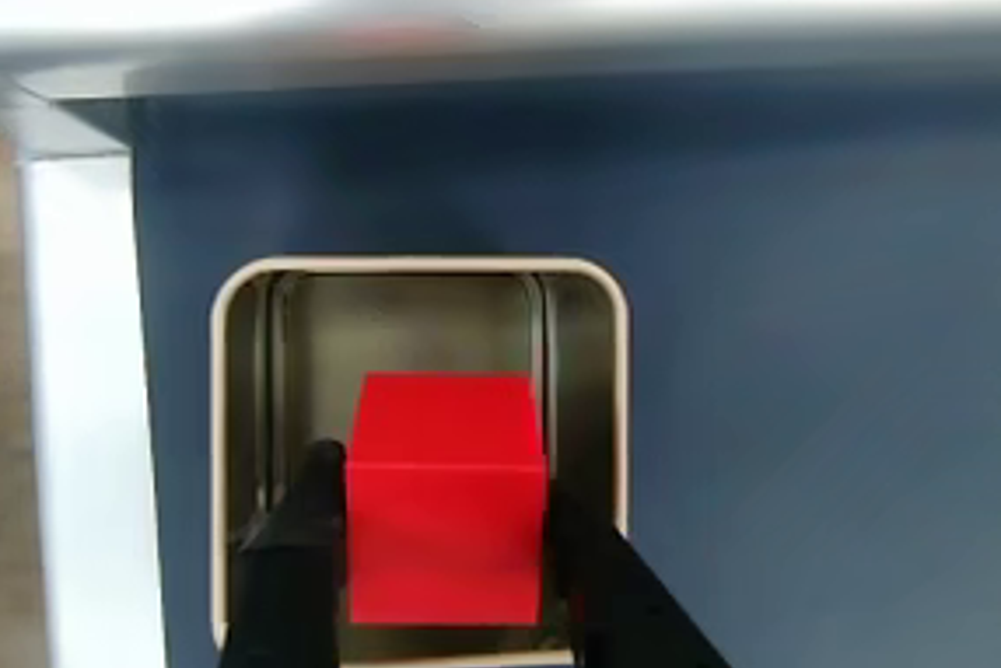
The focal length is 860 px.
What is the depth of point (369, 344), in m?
0.23
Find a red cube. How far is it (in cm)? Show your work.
Pixel: (449, 582)
Endpoints: (348, 500), (544, 500)
Span in the image = 544 - 348 = 196 px
Real span ≈ 3.3 cm
Depth = focal length · real span / span in the image = 860 · 3.3 / 196 = 14.5 cm
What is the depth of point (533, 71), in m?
0.17
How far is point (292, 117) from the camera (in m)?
0.24
